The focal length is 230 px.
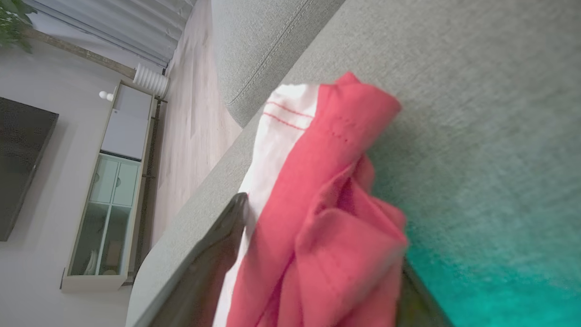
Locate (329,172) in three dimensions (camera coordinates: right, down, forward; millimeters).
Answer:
(12, 3, 71)

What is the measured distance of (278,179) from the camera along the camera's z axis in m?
0.08

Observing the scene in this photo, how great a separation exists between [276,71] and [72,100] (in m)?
2.95

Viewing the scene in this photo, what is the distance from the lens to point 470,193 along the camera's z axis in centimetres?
6.6

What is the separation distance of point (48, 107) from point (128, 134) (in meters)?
0.78

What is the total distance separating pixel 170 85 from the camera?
9.430 ft

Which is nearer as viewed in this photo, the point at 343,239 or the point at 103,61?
the point at 343,239

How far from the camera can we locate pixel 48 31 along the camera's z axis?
2528 mm

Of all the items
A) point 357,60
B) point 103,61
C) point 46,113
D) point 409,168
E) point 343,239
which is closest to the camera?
point 343,239

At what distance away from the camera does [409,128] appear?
0.09 m

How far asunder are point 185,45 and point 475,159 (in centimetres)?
323.8

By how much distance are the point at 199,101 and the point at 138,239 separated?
1287 millimetres

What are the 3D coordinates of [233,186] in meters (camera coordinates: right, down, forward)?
(-0.048, 0.019, 0.195)

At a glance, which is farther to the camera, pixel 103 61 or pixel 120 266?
pixel 103 61

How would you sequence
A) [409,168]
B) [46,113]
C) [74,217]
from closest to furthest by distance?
1. [409,168]
2. [74,217]
3. [46,113]

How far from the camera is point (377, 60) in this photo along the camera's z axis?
112 millimetres

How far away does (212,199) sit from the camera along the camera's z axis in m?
0.23

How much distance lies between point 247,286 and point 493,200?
0.256ft

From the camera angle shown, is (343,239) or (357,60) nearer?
(343,239)

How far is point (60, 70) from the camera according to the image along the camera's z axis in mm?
2372

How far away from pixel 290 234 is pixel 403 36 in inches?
3.88

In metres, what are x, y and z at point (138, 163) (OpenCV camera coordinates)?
(-1.349, -0.001, 2.076)

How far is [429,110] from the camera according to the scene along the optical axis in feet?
0.27
